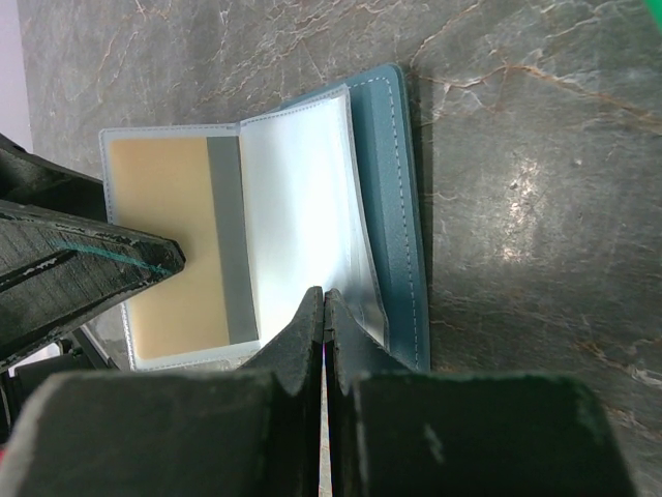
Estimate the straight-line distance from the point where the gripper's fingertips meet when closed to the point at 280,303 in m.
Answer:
0.02

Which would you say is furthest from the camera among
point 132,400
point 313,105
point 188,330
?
point 188,330

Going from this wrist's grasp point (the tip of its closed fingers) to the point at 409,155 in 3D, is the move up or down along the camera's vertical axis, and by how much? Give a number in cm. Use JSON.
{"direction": "up", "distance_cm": 4.6}

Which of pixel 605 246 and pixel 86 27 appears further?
pixel 86 27

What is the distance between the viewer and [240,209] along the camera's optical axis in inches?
6.67

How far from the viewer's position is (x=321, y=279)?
0.15 metres

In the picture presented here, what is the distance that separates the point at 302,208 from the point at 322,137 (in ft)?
0.09

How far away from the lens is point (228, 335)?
16.7 cm

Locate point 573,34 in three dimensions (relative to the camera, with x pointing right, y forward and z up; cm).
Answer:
(5.6, 9.2, 4.9)

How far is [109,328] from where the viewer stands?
15.44 inches

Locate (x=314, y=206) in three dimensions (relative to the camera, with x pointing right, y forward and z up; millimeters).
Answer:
(-5, 145, 15)

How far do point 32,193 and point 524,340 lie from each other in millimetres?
210

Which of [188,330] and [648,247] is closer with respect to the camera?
[648,247]

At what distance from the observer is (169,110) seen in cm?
24.0

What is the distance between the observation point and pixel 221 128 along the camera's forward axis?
0.541ft

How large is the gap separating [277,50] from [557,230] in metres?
0.13

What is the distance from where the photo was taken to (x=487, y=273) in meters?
0.11

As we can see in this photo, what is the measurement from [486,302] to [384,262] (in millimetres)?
33

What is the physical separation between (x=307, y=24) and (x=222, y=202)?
0.248 ft

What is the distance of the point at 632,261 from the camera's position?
90 millimetres

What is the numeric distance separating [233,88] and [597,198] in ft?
0.52

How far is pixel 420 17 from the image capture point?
0.388 ft

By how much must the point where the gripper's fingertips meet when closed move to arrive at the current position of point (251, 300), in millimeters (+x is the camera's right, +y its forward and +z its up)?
(-31, 22, -4)

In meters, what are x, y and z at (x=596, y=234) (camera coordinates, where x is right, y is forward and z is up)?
(0.062, 0.094, 0.004)

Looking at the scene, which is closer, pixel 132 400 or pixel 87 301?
pixel 132 400

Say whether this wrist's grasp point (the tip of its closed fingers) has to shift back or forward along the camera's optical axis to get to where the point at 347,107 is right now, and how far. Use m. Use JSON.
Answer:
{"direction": "back", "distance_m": 0.024}

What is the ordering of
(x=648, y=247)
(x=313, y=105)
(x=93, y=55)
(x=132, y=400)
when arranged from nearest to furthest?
(x=132, y=400) → (x=648, y=247) → (x=313, y=105) → (x=93, y=55)
